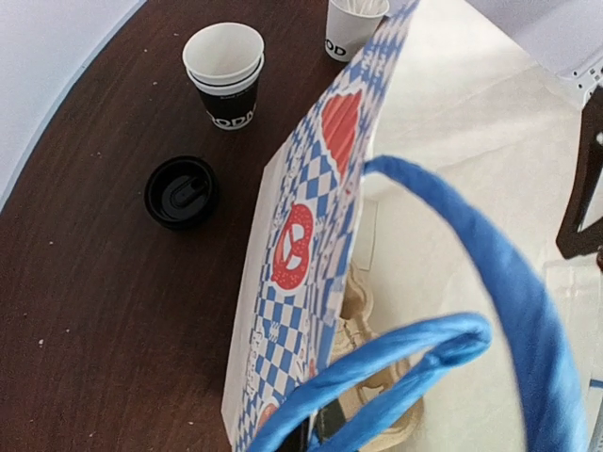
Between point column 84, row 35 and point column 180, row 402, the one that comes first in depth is point column 180, row 402.
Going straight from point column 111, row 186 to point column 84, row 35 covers 32 centimeters.
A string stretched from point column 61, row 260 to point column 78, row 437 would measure 24 centimeters.
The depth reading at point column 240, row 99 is 34 centimeters.
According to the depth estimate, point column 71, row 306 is 33 centimeters from the camera.
